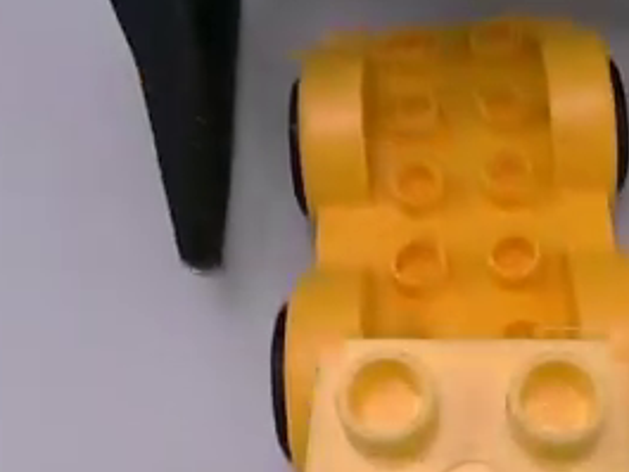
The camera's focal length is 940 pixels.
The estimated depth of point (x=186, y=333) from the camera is 18.0 centimetres.
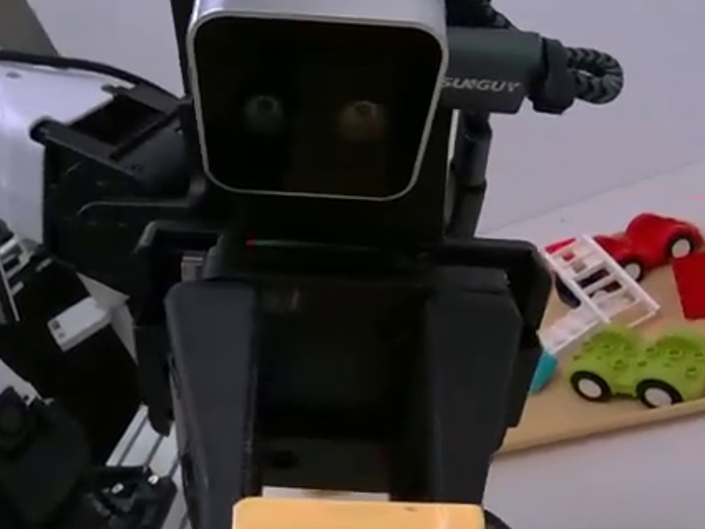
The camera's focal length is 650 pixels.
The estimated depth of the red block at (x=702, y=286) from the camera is 53.2 centimetres.
